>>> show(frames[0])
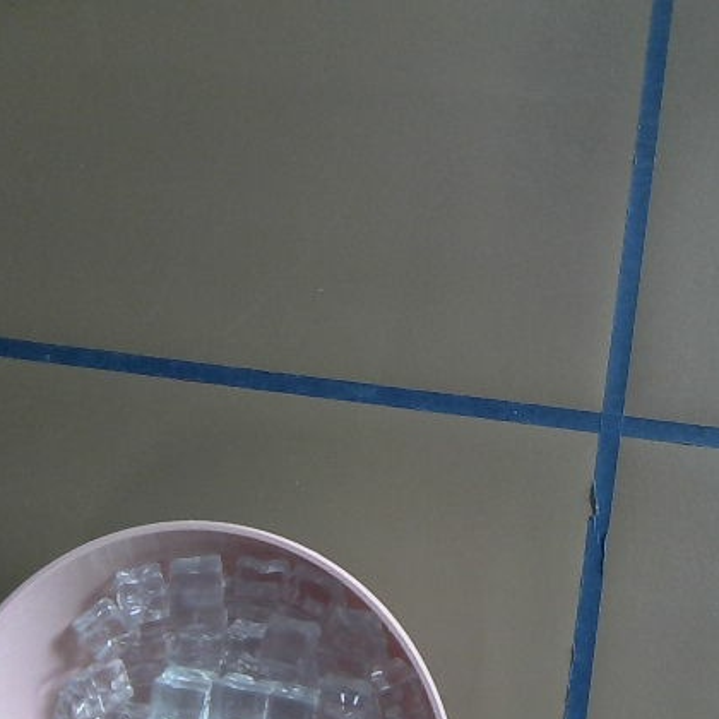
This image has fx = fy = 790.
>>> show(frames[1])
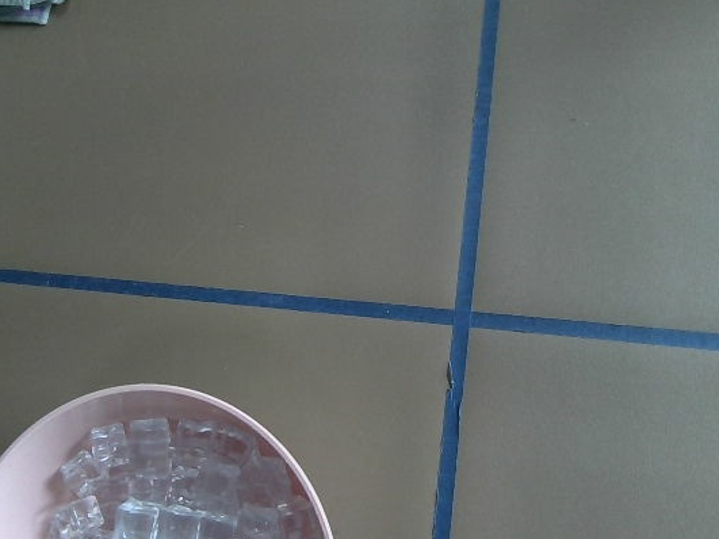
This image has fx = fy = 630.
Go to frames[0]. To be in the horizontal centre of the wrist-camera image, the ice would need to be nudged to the right.
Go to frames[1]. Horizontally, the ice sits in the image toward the left.
